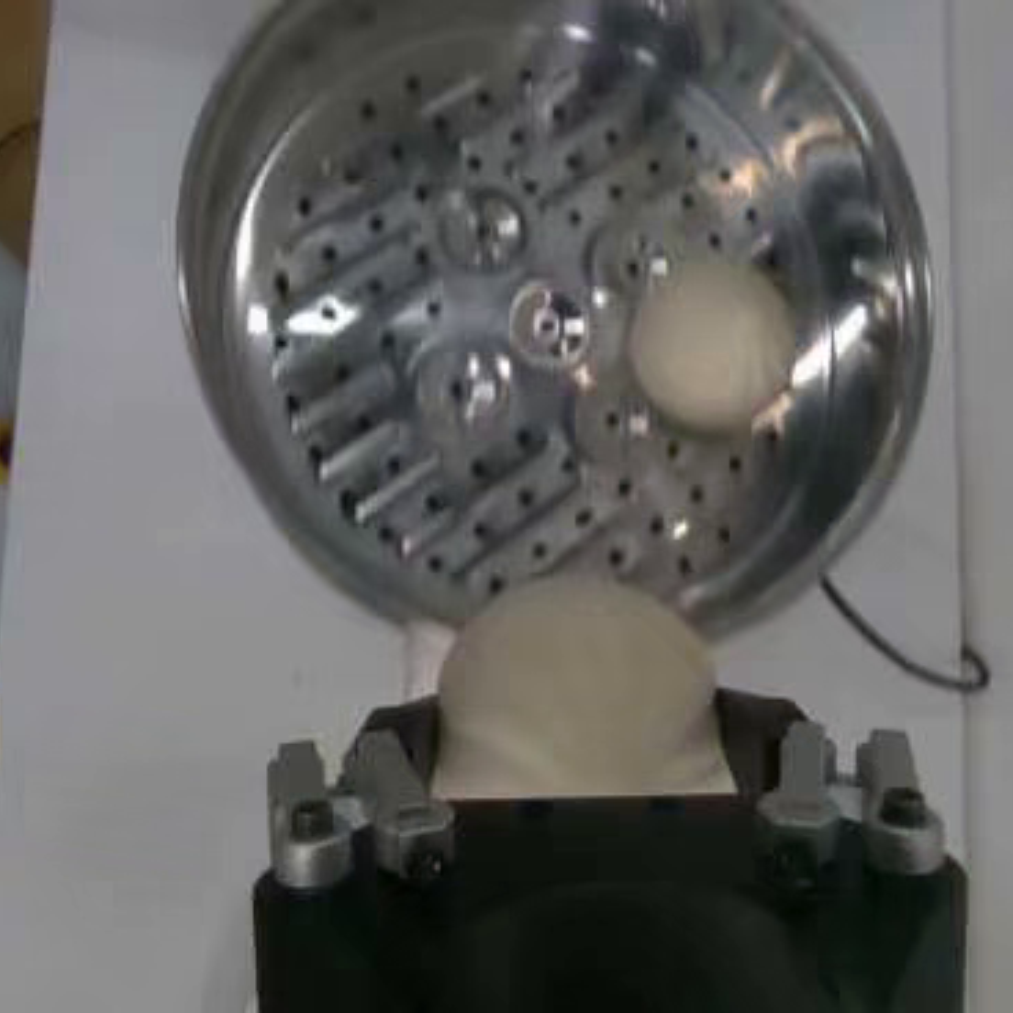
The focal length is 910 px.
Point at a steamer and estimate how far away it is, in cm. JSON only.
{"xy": [557, 304], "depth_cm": 41.6}
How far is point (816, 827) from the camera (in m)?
0.151
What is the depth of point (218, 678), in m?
0.511
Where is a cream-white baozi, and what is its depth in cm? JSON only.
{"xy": [573, 684], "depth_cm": 22.2}
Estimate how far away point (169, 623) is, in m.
0.508
